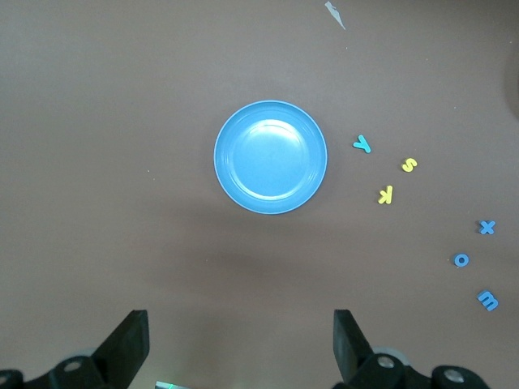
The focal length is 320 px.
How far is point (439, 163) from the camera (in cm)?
55.7
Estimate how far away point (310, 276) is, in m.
0.607
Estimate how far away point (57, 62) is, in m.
0.565
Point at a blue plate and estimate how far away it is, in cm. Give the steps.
Location: (269, 158)
Edge pixels: (213, 157), (328, 157)
Size in the image = 328 − 213 = 115 px
Actual size ≈ 20.0 cm
Depth = focal length × actual size / size in the image = 320 × 20.0 / 115 = 55.7 cm
